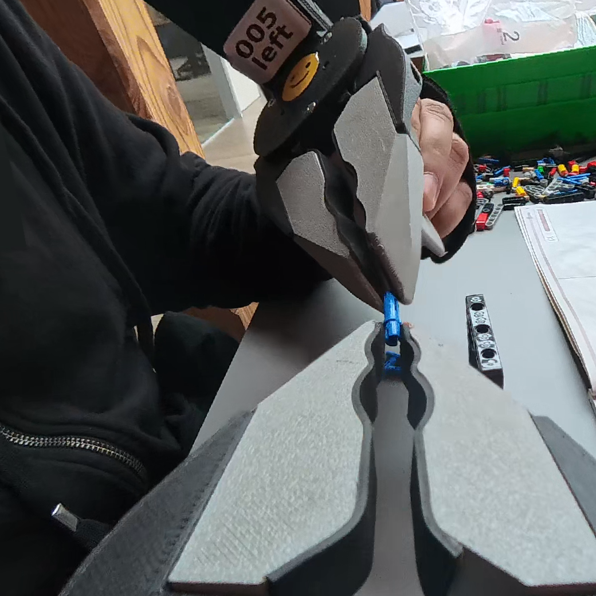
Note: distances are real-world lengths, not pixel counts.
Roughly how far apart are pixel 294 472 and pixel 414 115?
0.178 metres

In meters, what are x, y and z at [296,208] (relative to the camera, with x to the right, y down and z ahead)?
(0.002, -0.035, 0.206)

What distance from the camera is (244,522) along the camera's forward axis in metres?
0.071

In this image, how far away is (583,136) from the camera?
1.744 feet

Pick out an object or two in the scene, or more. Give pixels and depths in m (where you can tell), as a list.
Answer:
- black beam (483, 333): 0.183 m
- grey table (517, 297): 0.330 m
- green bin (559, 94): 0.514 m
- small blue pin (391, 318)

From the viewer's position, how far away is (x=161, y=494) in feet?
0.261

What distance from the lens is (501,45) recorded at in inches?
23.05

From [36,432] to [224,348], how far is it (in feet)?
0.464

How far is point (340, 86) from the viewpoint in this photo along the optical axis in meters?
0.214

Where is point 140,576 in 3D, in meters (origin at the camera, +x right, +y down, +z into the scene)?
(-0.022, 0.040, 0.065)

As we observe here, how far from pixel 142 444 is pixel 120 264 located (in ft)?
0.446

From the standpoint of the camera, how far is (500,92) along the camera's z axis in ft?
1.742

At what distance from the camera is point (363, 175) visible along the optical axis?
6.98 inches

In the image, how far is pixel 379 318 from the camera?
35.7 centimetres
